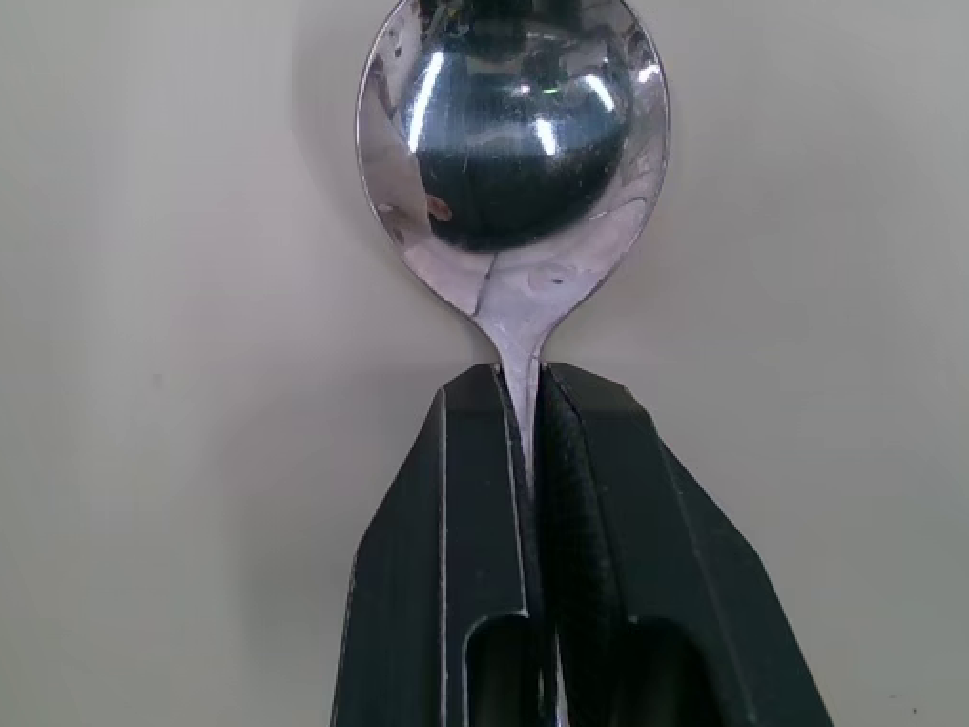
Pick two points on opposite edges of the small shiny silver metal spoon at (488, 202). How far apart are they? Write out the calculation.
Actual size ≈ 3.8 cm
Edge pixels: (357, 147), (621, 258)
Size in the image = √((621 − 357)² + (258 − 147)²) = 286 px
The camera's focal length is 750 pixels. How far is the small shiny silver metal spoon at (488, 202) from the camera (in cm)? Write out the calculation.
Depth = focal length × actual size / size in the image = 750 × 3.8 / 286 = 10.0 cm
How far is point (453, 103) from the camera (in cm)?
10.0
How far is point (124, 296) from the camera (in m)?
0.113
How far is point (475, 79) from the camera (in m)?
0.100
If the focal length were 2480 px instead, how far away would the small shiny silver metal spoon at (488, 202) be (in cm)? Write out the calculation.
Depth = focal length × actual size / size in the image = 2480 × 3.8 / 286 = 33.0 cm
